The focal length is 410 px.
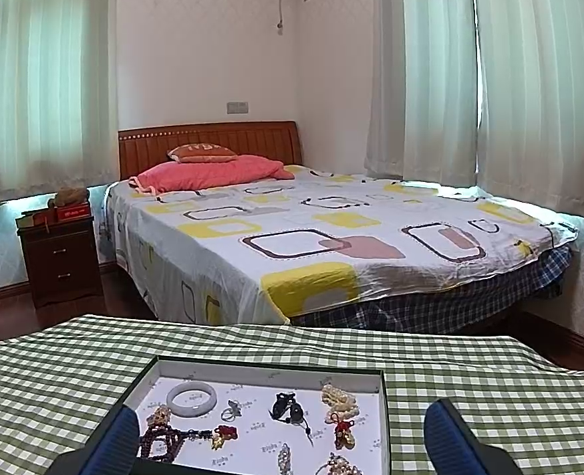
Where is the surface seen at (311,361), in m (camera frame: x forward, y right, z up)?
(0.597, 0.029, -0.186)

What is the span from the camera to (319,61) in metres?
2.86

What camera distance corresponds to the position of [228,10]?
2753mm

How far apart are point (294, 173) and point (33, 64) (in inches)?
75.11

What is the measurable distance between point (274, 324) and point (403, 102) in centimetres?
181.7

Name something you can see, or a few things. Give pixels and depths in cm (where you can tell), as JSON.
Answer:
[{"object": "black pendant", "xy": [282, 407], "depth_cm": 49.9}, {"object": "pale milky bangle", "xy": [193, 398]}]

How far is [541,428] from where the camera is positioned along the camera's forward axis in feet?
1.38

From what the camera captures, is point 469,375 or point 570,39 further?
point 570,39

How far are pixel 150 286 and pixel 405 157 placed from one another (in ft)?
4.79

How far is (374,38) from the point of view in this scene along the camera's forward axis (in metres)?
2.19

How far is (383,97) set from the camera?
2.25 metres

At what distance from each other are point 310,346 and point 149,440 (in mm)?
344

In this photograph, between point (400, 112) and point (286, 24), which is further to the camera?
point (286, 24)

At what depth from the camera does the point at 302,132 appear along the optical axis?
3.17 m

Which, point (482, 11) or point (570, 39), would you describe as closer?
point (570, 39)

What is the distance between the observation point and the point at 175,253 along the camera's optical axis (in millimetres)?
1199

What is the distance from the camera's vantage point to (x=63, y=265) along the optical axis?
6.924 ft

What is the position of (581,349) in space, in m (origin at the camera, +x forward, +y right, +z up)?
(1.448, 1.308, -0.441)
